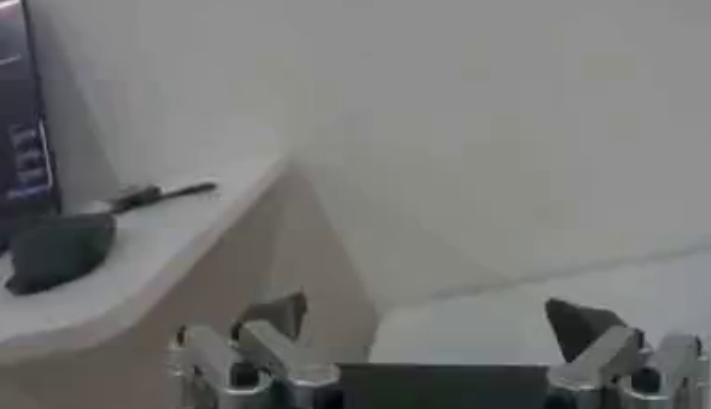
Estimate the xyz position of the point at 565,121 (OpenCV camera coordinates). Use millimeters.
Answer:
(214, -84, 602)

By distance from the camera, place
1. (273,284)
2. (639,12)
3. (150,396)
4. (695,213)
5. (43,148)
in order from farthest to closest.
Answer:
(150,396) → (273,284) → (43,148) → (695,213) → (639,12)

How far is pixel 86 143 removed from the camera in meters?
0.71

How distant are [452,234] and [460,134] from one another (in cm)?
11.3

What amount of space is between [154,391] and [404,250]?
39.3 centimetres

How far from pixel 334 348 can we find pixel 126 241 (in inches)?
12.89

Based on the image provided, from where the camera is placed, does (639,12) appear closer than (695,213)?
Yes

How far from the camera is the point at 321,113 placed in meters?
0.65

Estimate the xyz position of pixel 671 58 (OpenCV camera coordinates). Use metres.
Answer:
(0.306, -0.141, 0.561)

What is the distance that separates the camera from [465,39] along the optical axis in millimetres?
594

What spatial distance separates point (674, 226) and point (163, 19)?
22.77 inches

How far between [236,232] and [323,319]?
145mm

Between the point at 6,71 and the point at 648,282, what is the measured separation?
0.70m

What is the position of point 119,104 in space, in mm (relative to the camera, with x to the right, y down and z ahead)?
(-261, -112, 691)

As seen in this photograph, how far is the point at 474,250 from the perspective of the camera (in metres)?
0.67

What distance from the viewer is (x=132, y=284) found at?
1.292 ft

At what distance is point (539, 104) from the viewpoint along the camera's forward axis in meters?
0.60

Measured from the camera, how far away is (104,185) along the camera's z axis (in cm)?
72.8

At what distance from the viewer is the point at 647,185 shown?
0.61 m

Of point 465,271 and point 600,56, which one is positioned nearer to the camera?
point 600,56

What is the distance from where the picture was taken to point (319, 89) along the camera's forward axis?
0.64 m

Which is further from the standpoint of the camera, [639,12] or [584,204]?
[584,204]

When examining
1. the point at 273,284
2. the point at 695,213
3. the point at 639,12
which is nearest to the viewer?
the point at 639,12
